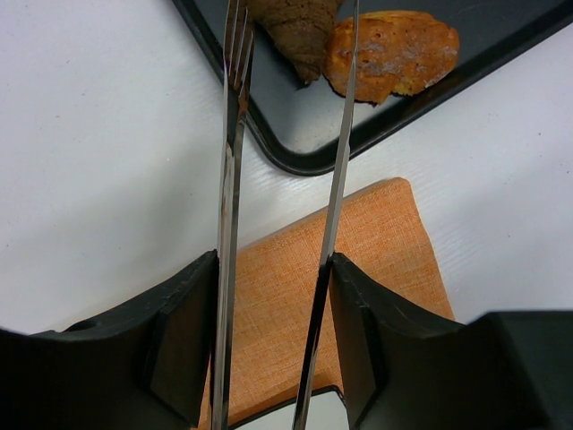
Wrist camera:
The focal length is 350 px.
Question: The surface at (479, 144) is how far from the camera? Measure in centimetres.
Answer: 28.5

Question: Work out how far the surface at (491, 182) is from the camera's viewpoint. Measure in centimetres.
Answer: 29.0

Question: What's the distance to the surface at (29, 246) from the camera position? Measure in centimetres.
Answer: 24.3

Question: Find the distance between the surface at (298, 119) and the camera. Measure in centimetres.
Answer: 26.1

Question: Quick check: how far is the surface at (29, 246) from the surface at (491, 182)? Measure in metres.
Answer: 0.357

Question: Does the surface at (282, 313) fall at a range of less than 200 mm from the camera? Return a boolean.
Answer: False

